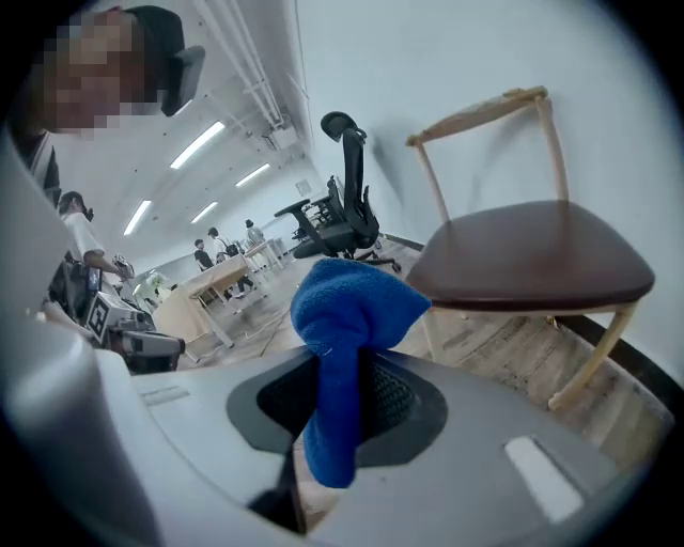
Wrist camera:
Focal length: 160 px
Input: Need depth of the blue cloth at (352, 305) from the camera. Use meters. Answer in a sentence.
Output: The distance from the camera to the blue cloth at (352, 305) is 0.089 m.
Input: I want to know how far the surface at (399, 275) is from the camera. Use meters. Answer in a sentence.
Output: The surface at (399, 275) has a depth from the camera of 1.137 m.
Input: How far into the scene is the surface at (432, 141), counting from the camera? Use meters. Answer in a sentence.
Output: The surface at (432, 141) appears at a camera distance of 0.538 m.
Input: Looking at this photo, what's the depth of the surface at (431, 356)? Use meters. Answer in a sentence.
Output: The distance from the camera to the surface at (431, 356) comes out to 0.510 m.
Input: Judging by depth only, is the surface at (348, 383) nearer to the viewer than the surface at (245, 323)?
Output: Yes
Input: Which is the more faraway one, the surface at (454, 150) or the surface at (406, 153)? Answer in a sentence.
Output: Depth comparison of the surface at (454, 150) and the surface at (406, 153): the farther is the surface at (406, 153).
